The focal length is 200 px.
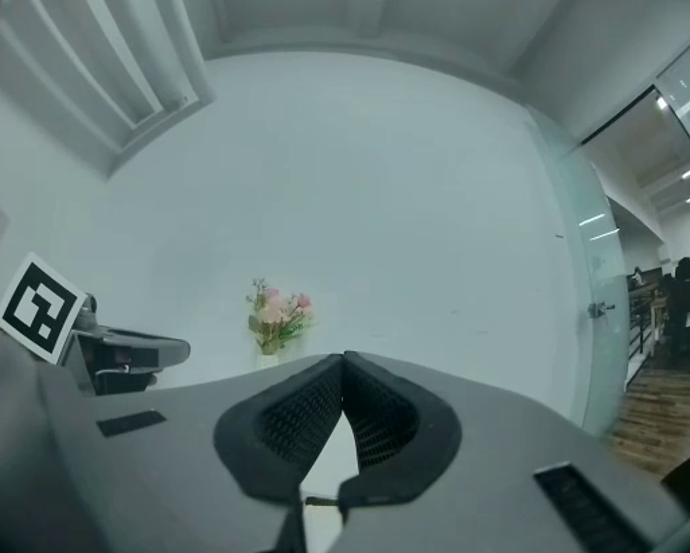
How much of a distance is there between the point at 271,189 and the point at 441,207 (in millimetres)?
633

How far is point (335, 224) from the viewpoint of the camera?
0.65 meters

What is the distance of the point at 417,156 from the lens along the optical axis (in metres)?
0.72

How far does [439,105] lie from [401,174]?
588mm

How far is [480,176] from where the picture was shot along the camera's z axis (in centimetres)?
75.1

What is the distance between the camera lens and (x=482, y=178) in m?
0.75

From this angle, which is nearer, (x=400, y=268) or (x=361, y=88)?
(x=400, y=268)

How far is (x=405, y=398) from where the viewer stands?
7.0cm

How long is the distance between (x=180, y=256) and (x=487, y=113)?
1711 mm

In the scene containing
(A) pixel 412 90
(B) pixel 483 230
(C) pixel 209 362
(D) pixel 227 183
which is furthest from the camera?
(A) pixel 412 90

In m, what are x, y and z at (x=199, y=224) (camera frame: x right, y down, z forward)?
(-0.502, -0.169, 0.600)

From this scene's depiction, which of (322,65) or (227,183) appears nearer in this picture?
(227,183)

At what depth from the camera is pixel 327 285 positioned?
621 mm

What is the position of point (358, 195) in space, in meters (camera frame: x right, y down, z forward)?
(0.047, -0.281, 0.672)

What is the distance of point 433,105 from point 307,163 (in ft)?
2.56

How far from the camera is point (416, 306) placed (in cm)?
64.1

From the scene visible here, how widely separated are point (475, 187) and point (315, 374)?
3.162ft

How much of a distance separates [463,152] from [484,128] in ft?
1.08

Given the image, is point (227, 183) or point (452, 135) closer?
point (227, 183)

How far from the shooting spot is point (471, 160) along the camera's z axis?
759 millimetres

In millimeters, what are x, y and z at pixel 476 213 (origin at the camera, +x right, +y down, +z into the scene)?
(540, -248, 718)

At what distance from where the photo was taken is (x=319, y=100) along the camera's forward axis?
0.72 metres

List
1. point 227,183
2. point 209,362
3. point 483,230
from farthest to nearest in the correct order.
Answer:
point 483,230 > point 227,183 > point 209,362
